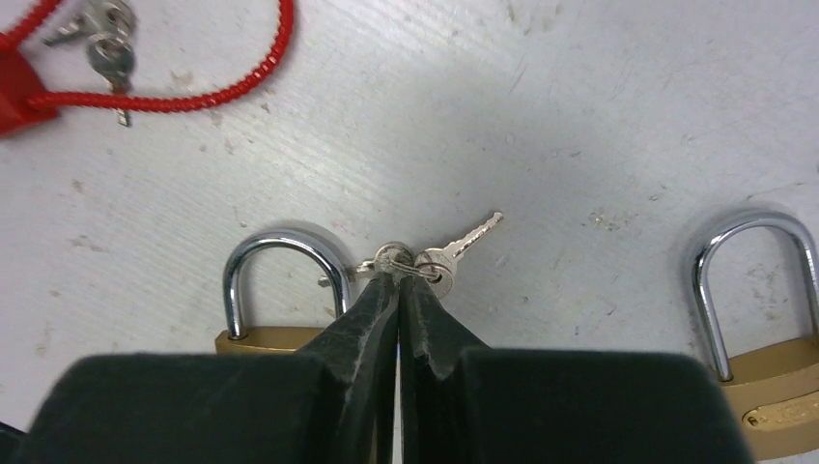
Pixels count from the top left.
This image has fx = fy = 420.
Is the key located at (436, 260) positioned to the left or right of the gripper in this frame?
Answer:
Right
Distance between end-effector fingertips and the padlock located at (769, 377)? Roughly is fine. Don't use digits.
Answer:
Six inches
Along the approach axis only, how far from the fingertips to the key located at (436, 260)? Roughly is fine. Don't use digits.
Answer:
One inch
